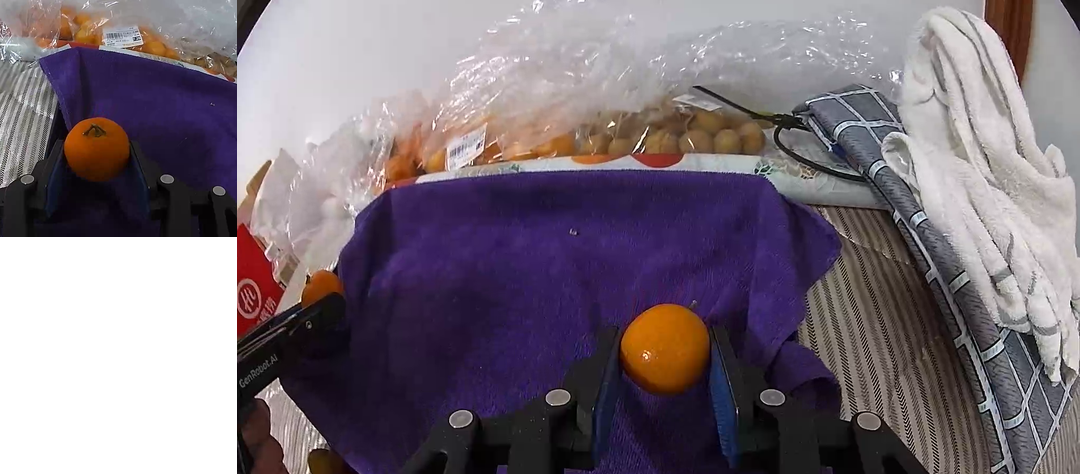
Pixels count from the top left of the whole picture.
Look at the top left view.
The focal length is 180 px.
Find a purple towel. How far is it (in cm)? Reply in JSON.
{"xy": [173, 107], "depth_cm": 20.5}
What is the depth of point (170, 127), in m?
0.183
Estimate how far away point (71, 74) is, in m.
0.170
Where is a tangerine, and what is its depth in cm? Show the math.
Pixel: (96, 149)
Edges: (73, 126), (120, 171)
Span in the image = √((120 - 73)² + (171 - 126)²) = 65 px
True span ≈ 3.9 cm
Distance = focal length × true span / span in the image = 180 × 3.9 / 65 = 10.8 cm
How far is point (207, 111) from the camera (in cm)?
21.1
